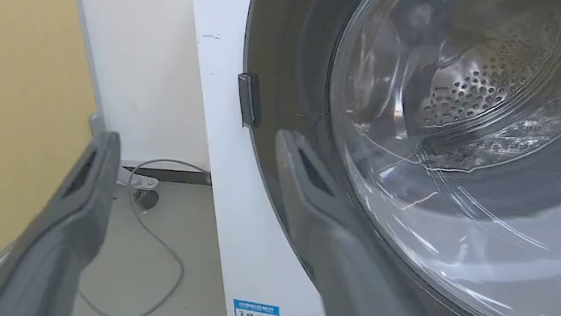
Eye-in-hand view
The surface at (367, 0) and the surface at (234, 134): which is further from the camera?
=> surface at (234, 134)
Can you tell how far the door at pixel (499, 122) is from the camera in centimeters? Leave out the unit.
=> 49
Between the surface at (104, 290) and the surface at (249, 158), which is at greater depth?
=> surface at (104, 290)
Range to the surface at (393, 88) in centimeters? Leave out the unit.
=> 48
